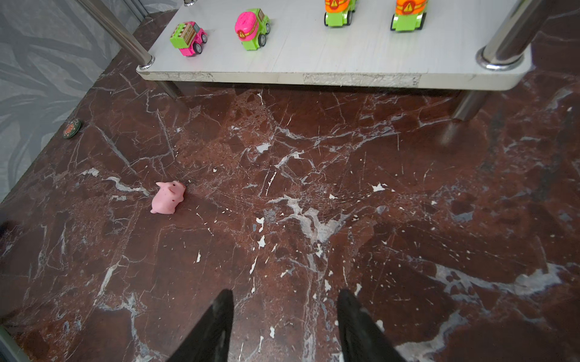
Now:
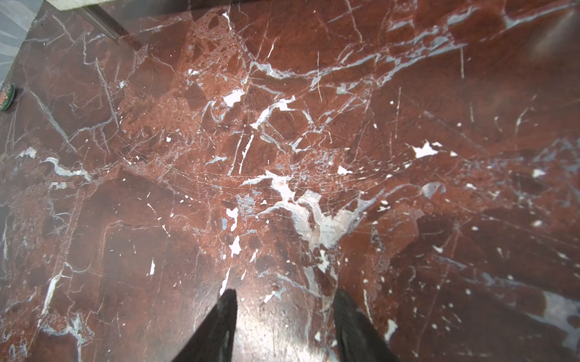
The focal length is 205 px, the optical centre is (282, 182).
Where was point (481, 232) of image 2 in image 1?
[406, 233]
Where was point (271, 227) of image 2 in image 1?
[286, 230]
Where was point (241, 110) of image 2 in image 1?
[268, 155]
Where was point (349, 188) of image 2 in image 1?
[335, 207]
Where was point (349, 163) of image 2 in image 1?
[336, 192]
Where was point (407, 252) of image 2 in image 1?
[367, 244]
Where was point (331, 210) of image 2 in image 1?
[324, 220]
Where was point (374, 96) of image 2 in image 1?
[351, 155]
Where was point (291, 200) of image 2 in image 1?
[300, 213]
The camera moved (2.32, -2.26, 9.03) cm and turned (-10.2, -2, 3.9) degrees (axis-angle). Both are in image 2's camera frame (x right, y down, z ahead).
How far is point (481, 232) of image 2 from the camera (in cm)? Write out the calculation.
Match in image 1: (406, 233)
Lens distortion: small
Without the rotation = (406, 233) rotated by (10.2, 2, -3.9) degrees = (415, 188)
Parallax in x = 415 − 481 = -66 px
Pixels from centre = 415 − 282 = 133 px
Depth = (focal length × move right − pixels from centre × move ahead) / parallax = (205 × 2.32 − 133 × 9.03) / (-66) = (475.6 − 1200.99) / (-66) = -725.39 / (-66) = 11.0 cm
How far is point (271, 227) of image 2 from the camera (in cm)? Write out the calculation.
Match in image 1: (286, 230)
Lens distortion: small
Without the rotation = (286, 230) rotated by (10.2, 2, -3.9) degrees = (295, 192)
Parallax in y = 192 − 227 = -35 px
Pixels from centre = 192 − 182 = 10 px
Depth = (focal length × move down − pixels from centre × move ahead) / parallax = (205 × (-2.26) − 10 × 9.03) / (-35) = (-463.3 − 90.3) / (-35) = -553.6 / (-35) = 15.8 cm
